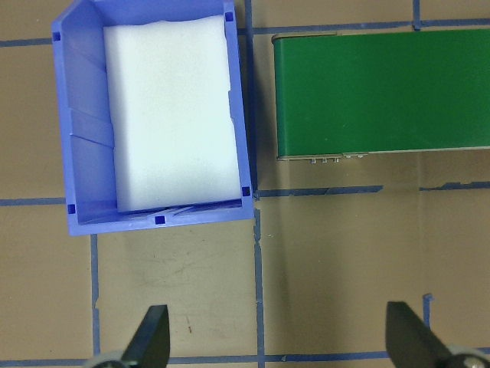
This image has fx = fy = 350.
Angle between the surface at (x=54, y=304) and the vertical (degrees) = 90°
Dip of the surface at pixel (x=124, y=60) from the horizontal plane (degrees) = 1°
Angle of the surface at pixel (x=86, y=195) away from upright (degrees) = 2°
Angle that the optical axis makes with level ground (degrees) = 87°
